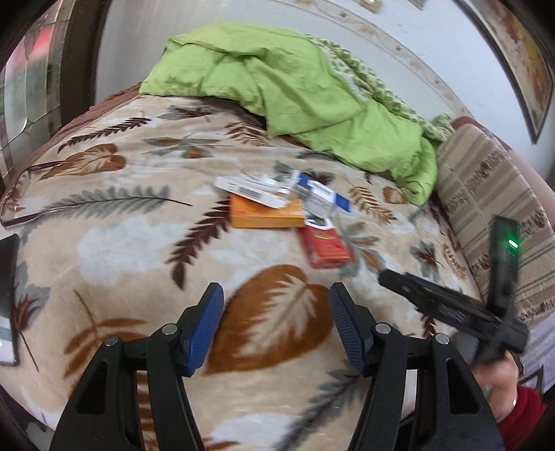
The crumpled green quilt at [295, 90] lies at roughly 459 mm from the camera.
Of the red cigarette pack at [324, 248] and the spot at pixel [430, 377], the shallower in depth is the spot at pixel [430, 377].
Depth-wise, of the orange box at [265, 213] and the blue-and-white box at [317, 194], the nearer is the orange box.
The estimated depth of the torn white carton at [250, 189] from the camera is 275 mm.
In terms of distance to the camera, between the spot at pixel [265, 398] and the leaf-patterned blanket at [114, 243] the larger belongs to the leaf-patterned blanket at [114, 243].
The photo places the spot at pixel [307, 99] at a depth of 482 mm.
